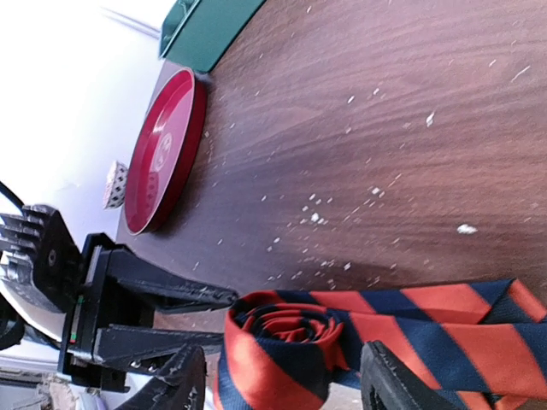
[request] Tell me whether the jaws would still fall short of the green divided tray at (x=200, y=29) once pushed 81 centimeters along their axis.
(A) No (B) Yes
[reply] A
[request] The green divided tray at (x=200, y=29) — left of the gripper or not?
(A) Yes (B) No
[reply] A
